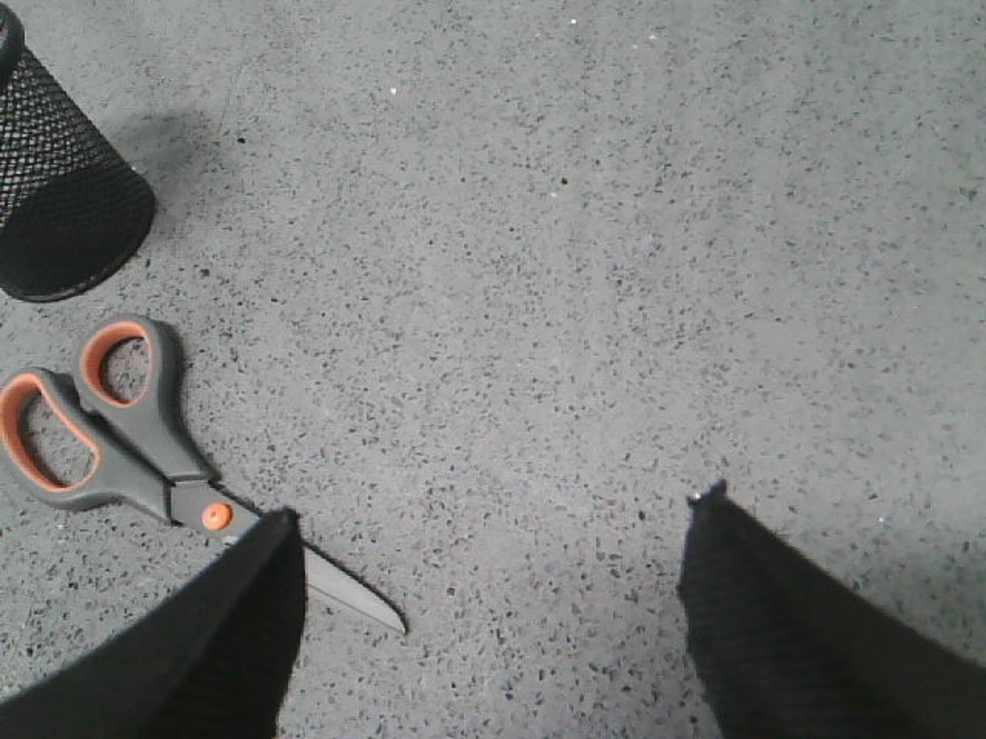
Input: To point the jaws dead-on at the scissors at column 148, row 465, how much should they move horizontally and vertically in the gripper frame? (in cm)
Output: left by 13.1 cm, then down by 7.0 cm
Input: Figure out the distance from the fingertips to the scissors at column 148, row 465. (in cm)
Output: roughly 21.6 cm
